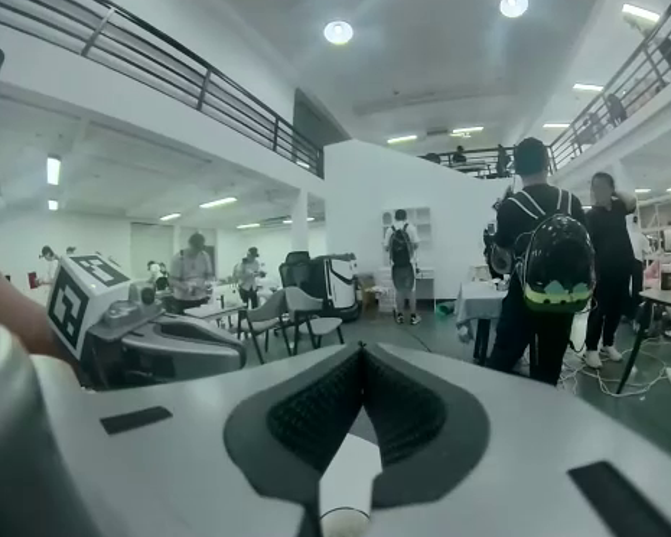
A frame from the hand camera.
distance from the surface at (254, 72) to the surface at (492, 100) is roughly 8.05 m
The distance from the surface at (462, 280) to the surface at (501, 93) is 7.10 m.
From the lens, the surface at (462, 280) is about 4.24 m away.
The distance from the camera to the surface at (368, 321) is 4.34 m.
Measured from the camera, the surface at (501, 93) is 4.83 m away.
